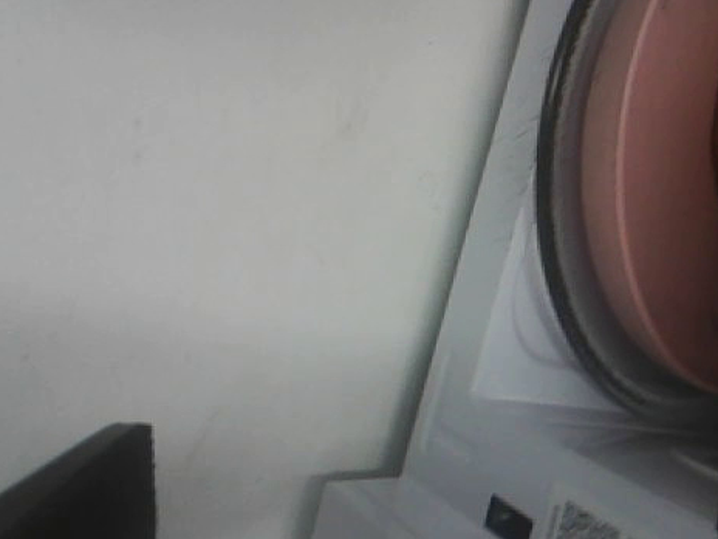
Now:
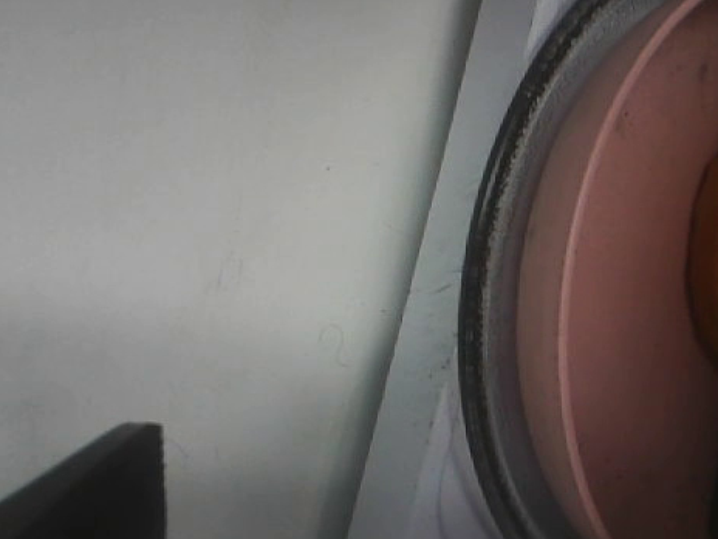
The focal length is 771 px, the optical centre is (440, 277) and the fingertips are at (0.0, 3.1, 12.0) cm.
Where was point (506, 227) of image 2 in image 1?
[574, 82]
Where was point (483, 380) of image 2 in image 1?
[552, 201]
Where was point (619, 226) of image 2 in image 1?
[660, 94]
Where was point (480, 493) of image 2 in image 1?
[547, 297]
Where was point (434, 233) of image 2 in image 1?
[514, 92]
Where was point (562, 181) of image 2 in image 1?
[622, 38]
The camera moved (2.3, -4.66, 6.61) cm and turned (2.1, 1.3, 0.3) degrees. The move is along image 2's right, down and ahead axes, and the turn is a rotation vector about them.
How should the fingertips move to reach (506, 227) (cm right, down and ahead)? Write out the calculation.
In image 1: (574, 82)
Lens distortion: small
Without the rotation = (574, 82) rotated by (-2.1, -1.3, -0.3) degrees = (554, 112)
Shift in y = 112 - 227 = -115 px
Pixels from centre = 112 - 277 = -165 px
Depth = (focal length × move down - pixels from centre × move ahead) / shift = (771 × (-4.66) - (-165) × 6.61) / (-115) = (-3592.86 - (-1090.65)) / (-115) = -2502.21 / (-115) = 21.8 cm
Right of the camera = (x - centre x) × depth / focal length = (506 - 440) × 21.8 / 771 = 1.9 cm
Down from the camera = (y - centre y) × depth / focal length = (227 - 277) × 21.8 / 771 = -1.4 cm
Offset = (right, down, depth) - fingertips = (1.9, -1.4, 21.8) - (0.0, 3.1, 12.0) = (1.9, -4.5, 9.8) cm
Is that point where the fingertips would close? no
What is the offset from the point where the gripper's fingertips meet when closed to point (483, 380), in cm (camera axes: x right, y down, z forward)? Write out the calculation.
In image 1: (552, 201)
Lens distortion: small
Without the rotation = (552, 201) rotated by (-2.1, -1.3, -0.3) degrees = (534, 229)
Shift in y = 229 - 380 = -151 px
Pixels from centre = 229 - 277 = -48 px
Depth = (focal length × move down - pixels from centre × move ahead) / shift = (771 × (-4.66) - (-48) × 6.61) / (-151) = (-3592.86 - (-317.28)) / (-151) = -3275.58 / (-151) = 21.7 cm
Right of the camera = (x - centre x) × depth / focal length = (483 - 440) × 21.7 / 771 = 1.2 cm
Down from the camera = (y - centre y) × depth / focal length = (380 - 277) × 21.7 / 771 = 2.9 cm
Offset = (right, down, depth) - fingertips = (1.2, 2.9, 21.7) - (0.0, 3.1, 12.0) = (1.2, -0.2, 9.7) cm
Is that point where the fingertips would close? no
